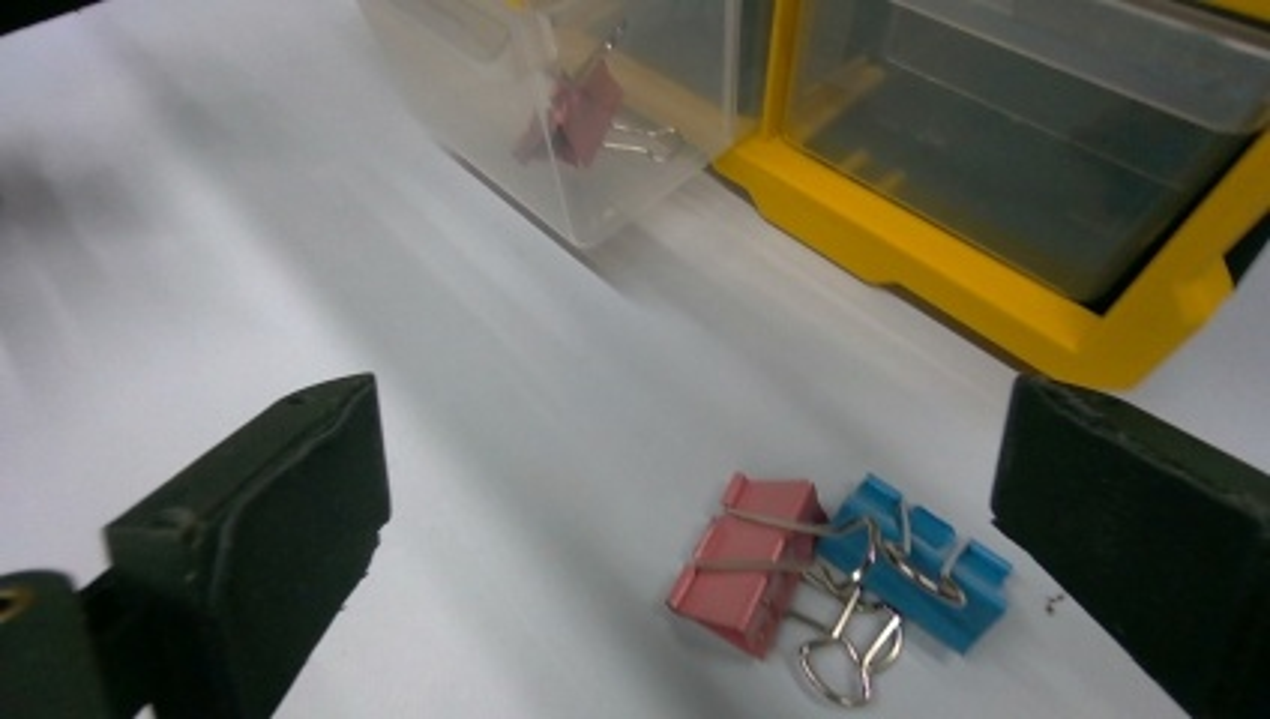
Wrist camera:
1. In this image, would the blue clip seen at x=936, y=576 be right or left of the binder clip seen at x=585, y=109?
right
2. Judging by the image, which way, down or up, should the binder clip seen at x=585, y=109 go to reach the pink clip seen at x=729, y=600?
down
3. I need the pink clip seen at x=729, y=600 at the blue clip seen at x=936, y=576. Do I move it left or right in the picture?
right
4. Which direction on screen, down or up, brings the binder clip seen at x=585, y=109 to the blue clip seen at x=936, y=576?
down
5. Can you confirm whether the blue clip seen at x=936, y=576 is narrower than 0.5 inches?
nope
